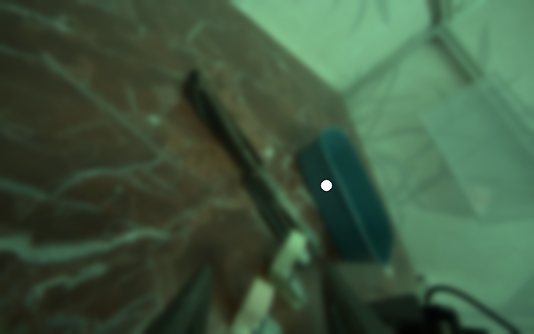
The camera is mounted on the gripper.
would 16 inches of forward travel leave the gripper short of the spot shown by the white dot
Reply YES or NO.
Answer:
NO.
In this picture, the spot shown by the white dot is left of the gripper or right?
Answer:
Right.
